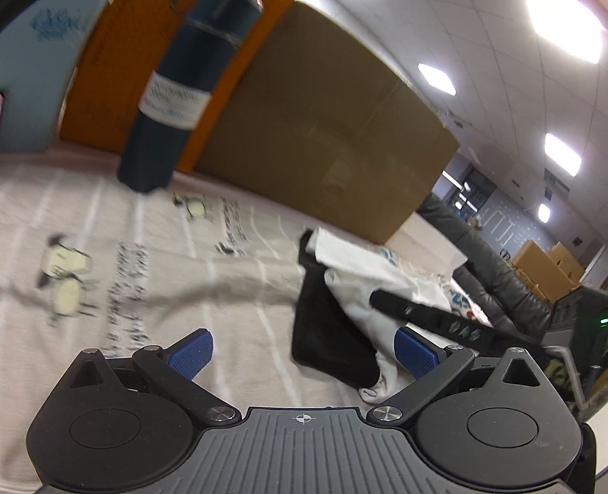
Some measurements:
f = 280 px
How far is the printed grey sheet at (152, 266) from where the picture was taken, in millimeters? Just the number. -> 159
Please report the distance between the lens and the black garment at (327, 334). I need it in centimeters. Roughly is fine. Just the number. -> 23
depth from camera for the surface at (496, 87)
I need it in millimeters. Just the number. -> 2434
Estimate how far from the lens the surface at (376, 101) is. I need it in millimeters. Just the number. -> 370
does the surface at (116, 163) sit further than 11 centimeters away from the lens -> yes
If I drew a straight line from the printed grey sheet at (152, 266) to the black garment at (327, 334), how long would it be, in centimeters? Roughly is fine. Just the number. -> 14
